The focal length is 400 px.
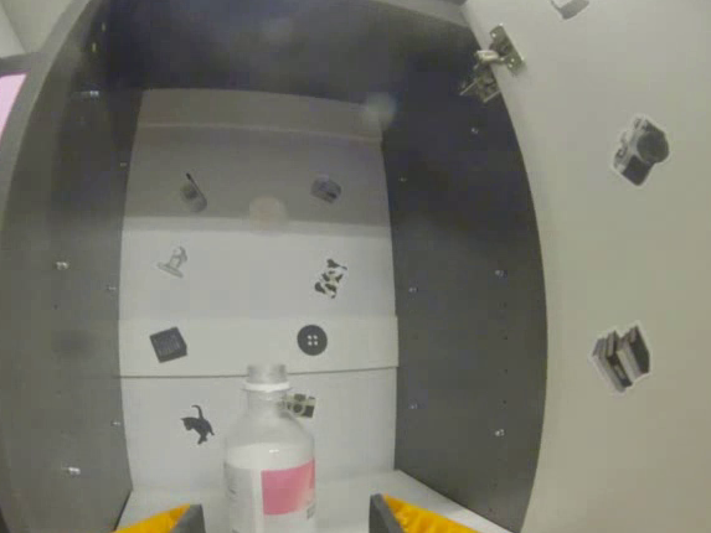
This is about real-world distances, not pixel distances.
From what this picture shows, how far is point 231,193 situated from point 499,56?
15.65 inches

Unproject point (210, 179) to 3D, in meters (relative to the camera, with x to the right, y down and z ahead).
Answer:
(-0.198, -0.144, 0.518)

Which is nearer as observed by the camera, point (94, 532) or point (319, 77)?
point (94, 532)

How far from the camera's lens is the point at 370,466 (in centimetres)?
50.1

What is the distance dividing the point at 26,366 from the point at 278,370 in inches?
6.42

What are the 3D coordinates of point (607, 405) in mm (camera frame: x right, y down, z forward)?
(189, 105, 229)

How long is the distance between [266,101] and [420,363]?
0.506 metres

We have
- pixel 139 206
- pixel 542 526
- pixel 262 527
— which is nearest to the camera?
pixel 262 527

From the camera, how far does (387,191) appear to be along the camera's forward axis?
60.2cm

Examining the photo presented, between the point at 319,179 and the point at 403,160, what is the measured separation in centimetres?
12.9

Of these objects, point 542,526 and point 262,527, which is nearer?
point 262,527

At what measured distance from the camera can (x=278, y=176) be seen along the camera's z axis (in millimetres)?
556

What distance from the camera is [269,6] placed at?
338 millimetres

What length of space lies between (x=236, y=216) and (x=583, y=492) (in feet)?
1.739

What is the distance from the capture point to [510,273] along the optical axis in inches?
14.23

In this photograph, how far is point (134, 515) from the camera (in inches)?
11.88

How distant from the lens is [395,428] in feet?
1.734

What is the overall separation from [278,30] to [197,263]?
1.162 ft

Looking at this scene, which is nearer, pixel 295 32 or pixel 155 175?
pixel 295 32

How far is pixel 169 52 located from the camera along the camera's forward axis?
40.8 cm

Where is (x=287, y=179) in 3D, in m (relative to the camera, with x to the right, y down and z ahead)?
(-0.096, -0.146, 0.560)

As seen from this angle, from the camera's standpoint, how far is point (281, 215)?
0.542m

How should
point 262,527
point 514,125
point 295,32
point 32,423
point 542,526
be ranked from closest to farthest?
point 32,423
point 262,527
point 542,526
point 514,125
point 295,32
